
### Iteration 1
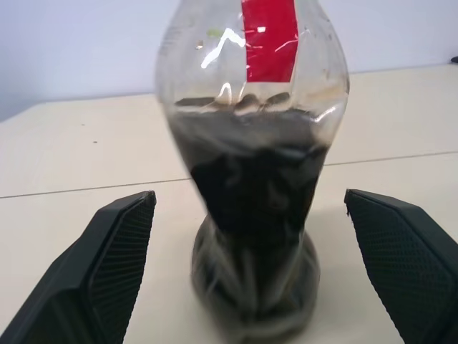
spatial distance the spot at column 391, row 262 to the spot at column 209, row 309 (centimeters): 7.5

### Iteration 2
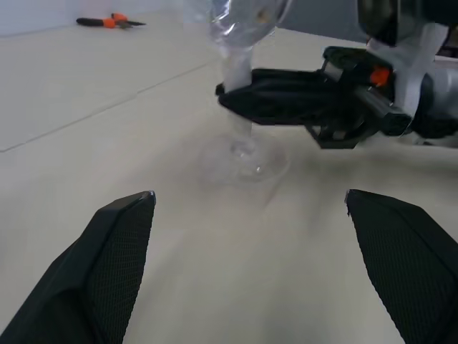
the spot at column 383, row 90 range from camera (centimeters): 17.2
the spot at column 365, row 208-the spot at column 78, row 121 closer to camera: spot at column 365, row 208
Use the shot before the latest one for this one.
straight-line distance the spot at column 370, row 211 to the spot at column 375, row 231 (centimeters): 0.6
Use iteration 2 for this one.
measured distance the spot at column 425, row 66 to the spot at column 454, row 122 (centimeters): 4.5
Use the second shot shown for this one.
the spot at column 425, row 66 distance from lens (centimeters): 16.3
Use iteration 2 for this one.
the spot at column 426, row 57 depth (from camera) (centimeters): 15.8
